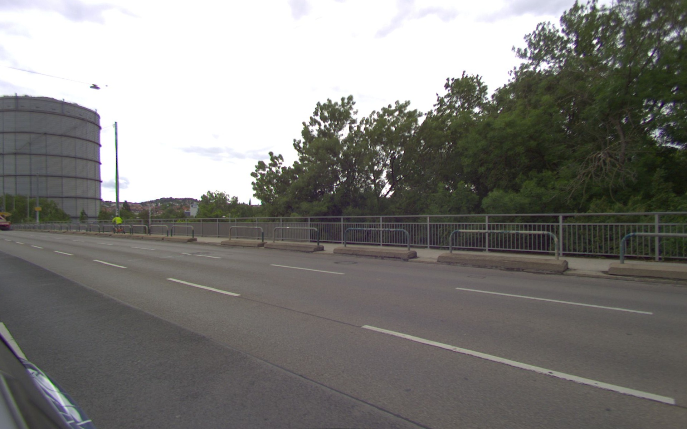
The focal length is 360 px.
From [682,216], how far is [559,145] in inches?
236

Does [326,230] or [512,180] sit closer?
[512,180]

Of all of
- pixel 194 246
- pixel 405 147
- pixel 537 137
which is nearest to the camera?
pixel 537 137

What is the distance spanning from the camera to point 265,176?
906 inches

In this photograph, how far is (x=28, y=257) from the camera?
48.2ft

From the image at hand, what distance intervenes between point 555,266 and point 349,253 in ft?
21.5

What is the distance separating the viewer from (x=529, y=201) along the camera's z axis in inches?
525

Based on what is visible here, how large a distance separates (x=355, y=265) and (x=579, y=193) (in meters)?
9.34

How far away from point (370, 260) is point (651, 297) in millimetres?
7211

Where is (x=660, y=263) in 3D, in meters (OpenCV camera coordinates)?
(8.41, 1.27, 9.32)

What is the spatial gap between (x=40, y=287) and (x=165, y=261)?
452 centimetres

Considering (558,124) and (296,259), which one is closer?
(296,259)

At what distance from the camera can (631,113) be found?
45.0 ft

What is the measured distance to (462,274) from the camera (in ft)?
28.8

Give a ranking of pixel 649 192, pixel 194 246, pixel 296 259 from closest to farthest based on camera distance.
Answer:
pixel 296 259 → pixel 649 192 → pixel 194 246

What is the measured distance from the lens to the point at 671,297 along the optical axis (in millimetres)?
6252

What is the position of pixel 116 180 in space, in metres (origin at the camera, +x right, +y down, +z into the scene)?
(-24.45, -3.50, 39.42)

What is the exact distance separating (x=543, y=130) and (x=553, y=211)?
3.92 metres

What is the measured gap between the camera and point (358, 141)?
1993 cm

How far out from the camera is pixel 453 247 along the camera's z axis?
13.5 m

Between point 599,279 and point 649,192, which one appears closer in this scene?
point 599,279

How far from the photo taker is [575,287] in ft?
23.4

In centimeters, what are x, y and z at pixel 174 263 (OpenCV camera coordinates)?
(-545, 162, 1190)
